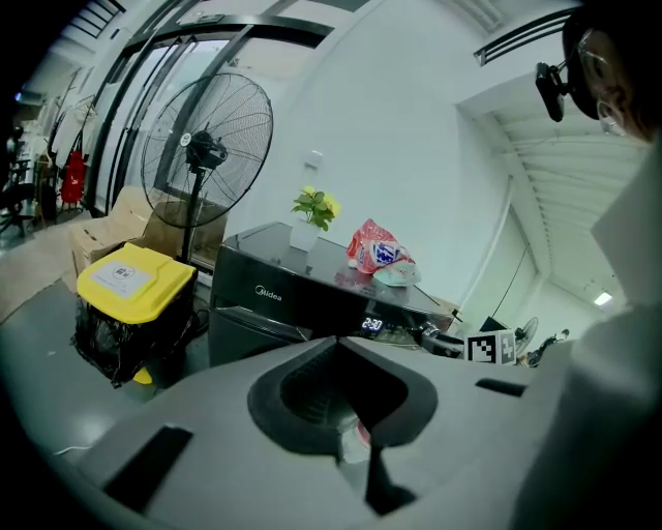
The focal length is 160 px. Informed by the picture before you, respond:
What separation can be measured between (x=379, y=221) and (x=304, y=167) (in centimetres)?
59.7

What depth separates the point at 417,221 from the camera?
3.536ft

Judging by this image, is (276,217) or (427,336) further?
(276,217)

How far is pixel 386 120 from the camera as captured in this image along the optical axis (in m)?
0.81

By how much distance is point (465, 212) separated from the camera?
1.14m

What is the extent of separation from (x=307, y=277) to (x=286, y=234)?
0.927 feet

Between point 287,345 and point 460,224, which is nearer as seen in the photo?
point 287,345

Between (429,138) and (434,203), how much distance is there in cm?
51.1

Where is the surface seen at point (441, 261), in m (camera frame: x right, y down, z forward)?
(0.963, -0.008, 1.243)

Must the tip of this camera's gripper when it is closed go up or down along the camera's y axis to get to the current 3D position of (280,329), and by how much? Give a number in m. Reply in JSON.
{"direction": "down", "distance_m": 0.069}

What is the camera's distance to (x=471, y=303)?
174.9 centimetres

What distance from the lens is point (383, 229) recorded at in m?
0.50

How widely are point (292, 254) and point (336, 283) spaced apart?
0.12m

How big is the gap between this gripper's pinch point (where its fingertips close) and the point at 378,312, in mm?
195

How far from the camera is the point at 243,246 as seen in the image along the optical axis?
0.24 meters

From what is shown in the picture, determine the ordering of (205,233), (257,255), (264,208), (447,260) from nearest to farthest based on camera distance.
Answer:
(257,255)
(264,208)
(205,233)
(447,260)

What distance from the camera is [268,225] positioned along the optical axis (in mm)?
498

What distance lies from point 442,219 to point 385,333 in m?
1.23

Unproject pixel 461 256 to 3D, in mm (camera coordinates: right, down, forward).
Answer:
(1262, -60, 1289)

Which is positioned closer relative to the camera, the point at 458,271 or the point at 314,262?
the point at 314,262

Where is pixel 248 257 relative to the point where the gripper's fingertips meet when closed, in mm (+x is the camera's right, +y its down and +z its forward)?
(-140, -61, 114)

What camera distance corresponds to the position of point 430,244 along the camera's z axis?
1165 millimetres

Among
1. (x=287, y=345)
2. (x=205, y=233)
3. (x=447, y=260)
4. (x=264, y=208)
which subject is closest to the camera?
(x=287, y=345)

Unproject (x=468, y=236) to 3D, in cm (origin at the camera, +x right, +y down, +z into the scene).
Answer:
(129.9, -25.0, 123.0)

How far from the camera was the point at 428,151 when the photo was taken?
91.5cm

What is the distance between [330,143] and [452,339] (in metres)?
1.11

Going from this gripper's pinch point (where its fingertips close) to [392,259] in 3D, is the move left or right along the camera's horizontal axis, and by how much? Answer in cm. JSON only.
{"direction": "right", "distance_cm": 15.0}
